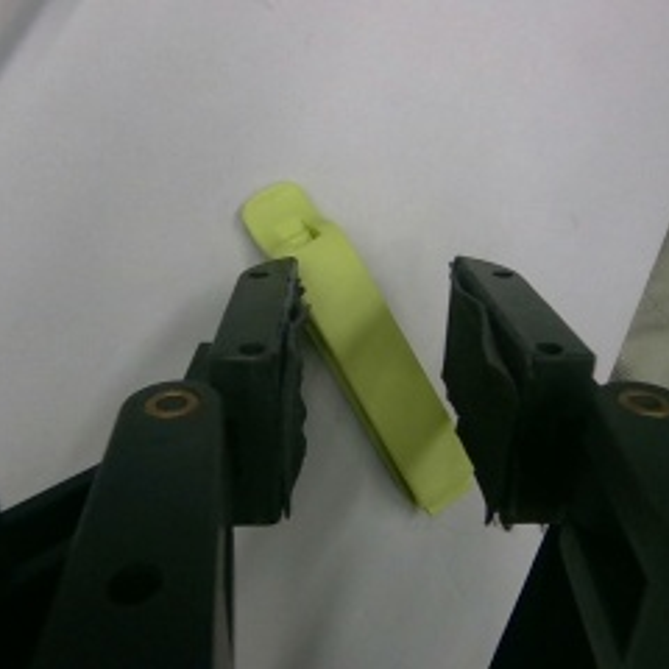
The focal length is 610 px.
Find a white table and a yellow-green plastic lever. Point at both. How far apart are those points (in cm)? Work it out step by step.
White table: pixel (23, 210), depth ≈ 10.5 cm
Yellow-green plastic lever: pixel (366, 369), depth ≈ 11.1 cm
Gap across the image ≈ 6.6 cm
Depth gap = 11.1 - 10.5 = 0.6 cm
Straight-line distance = √(gap across the image² + depth gap²) = √(6.6² + 0.6²) = 6.6 cm
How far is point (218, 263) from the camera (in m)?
0.112
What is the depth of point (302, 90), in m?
0.118
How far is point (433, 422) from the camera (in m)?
0.115
